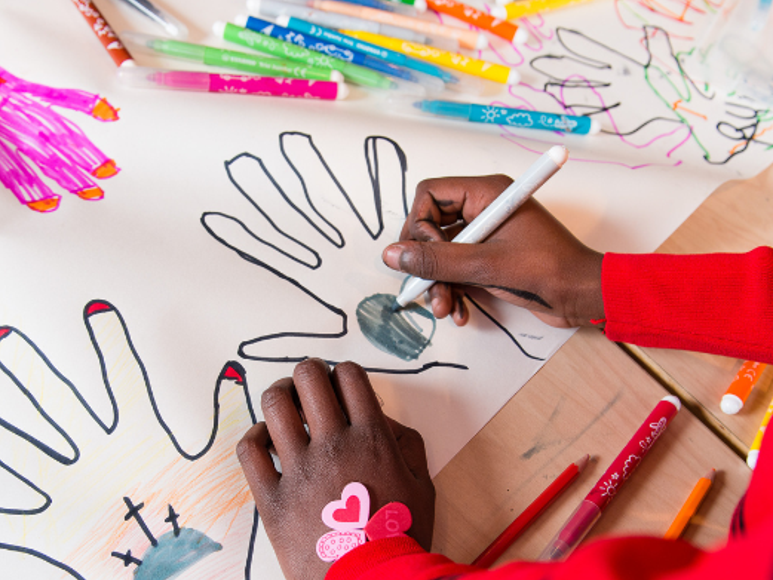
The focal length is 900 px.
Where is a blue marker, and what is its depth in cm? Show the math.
Location: (325, 48)
Edges: (239, 18), (417, 79)
Size in pixels = √((417 - 239)² + (79 - 18)²) = 188 px
True size ≈ 11.7 cm
Distance = focal length · true size / size in pixels = 900 · 11.7 / 188 = 56.0 cm
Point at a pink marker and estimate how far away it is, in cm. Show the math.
Location: (233, 83)
Edges: (117, 74), (346, 92)
Size in pixels = √((346 - 117)² + (92 - 74)²) = 230 px
True size ≈ 13.8 cm
Distance = focal length · true size / size in pixels = 900 · 13.8 / 230 = 54.0 cm
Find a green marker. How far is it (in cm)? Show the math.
Location: (232, 58)
Edges: (122, 34), (341, 79)
Size in pixels = √((341 - 122)² + (79 - 34)²) = 224 px
True size ≈ 13.8 cm
Distance = focal length · true size / size in pixels = 900 · 13.8 / 224 = 55.4 cm
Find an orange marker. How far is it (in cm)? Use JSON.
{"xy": [441, 3], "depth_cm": 59.7}
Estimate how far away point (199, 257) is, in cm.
50.5
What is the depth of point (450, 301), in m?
0.512
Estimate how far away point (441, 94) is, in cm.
58.1
